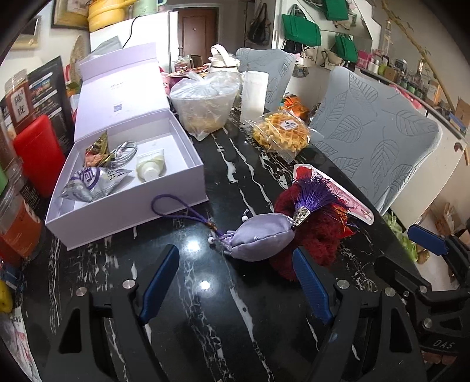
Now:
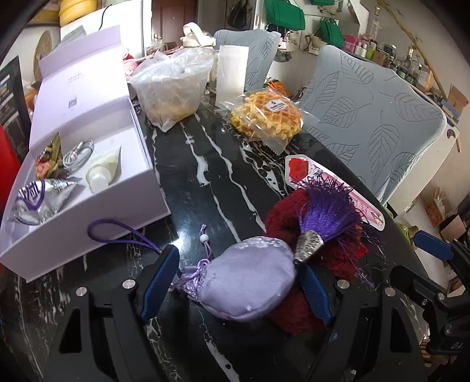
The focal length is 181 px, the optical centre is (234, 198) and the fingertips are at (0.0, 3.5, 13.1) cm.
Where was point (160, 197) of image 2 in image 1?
[202, 188]
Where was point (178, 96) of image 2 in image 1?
[212, 113]
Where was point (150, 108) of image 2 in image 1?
[188, 120]
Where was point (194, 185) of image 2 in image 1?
[225, 182]
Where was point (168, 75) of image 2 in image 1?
[205, 95]
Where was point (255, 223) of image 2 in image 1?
[269, 209]
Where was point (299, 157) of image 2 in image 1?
[305, 166]
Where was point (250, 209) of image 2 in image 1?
[266, 200]
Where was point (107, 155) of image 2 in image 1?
[155, 154]
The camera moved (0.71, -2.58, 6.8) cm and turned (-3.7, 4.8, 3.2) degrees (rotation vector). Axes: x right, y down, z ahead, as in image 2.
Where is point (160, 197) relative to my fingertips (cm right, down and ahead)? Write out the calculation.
Match in image 1: (202, 188)
Lens distortion: too large to triangulate
Depth ~ 14.5 cm
Right of the camera ~ -6.3 cm
Down from the camera ~ -0.1 cm
From the fingertips = (right, down, depth) - fingertips = (-6.3, -0.1, 14.5) - (0.0, 3.5, 13.1) = (-6.3, -3.6, 1.4) cm
Would closing now pinch that exact spot? no
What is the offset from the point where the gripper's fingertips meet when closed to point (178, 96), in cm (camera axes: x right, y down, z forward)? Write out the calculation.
Match in image 1: (212, 113)
Lens distortion: too large to triangulate
Depth ~ 23.2 cm
Right of the camera ~ -8.3 cm
Down from the camera ~ -15.5 cm
From the fingertips = (right, down, depth) - fingertips = (-8.3, -15.5, 23.2) - (0.0, 3.5, 13.1) = (-8.3, -19.0, 10.1) cm
Would closing now pinch that exact spot? no
